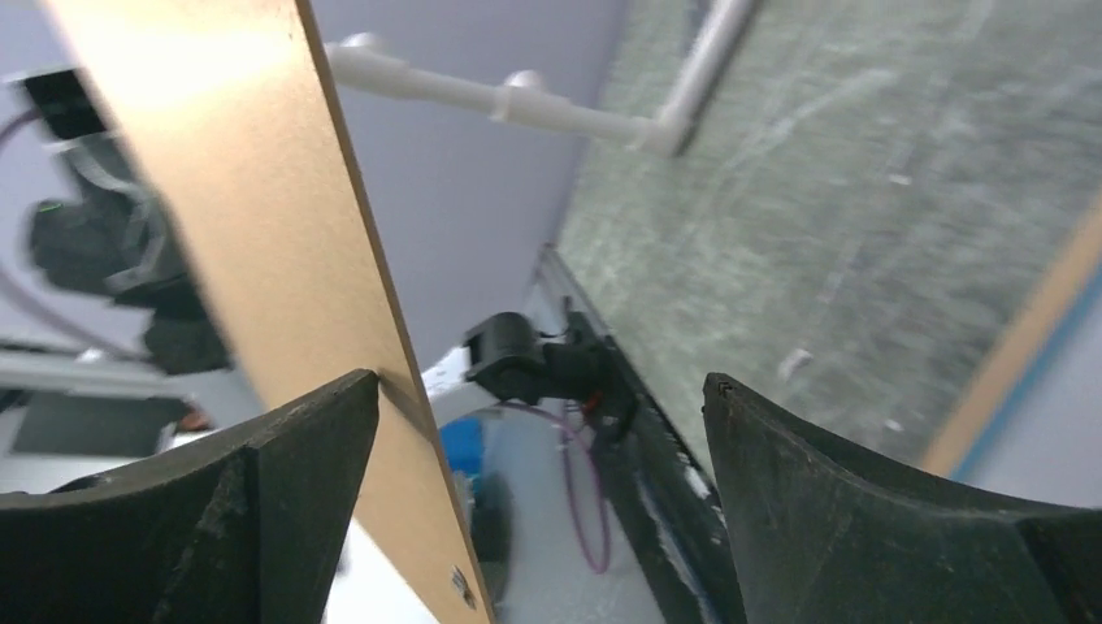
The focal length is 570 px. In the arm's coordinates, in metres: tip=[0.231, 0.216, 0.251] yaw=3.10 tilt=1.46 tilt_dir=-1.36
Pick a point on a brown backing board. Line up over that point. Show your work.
Brown backing board: pixel (208, 70)
Going straight down, the gripper lands at: (1076, 447)
Error right in the image: about 0.004 m
Error up in the image: about 0.067 m
Image right, in the arm's axes = (cos(yaw), sin(yaw)) = (cos(3.10), sin(3.10)) = (-0.999, 0.042)
Image up, in the arm's axes = (-sin(yaw), cos(yaw)) = (-0.042, -0.999)
Move = error right * image right + error up * image up = 0.004 * (-0.999, 0.042) + 0.067 * (-0.042, -0.999) = (-0.007, -0.067) m
New position = tip + move = (0.231, 0.216) + (-0.007, -0.067) = (0.224, 0.149) m
Distance to move = sqrt((-0.007)^2 + (-0.067)^2) = 0.067 m
Lined up before moving (within 0.02 m)? 0.067 >= 0.02, so no
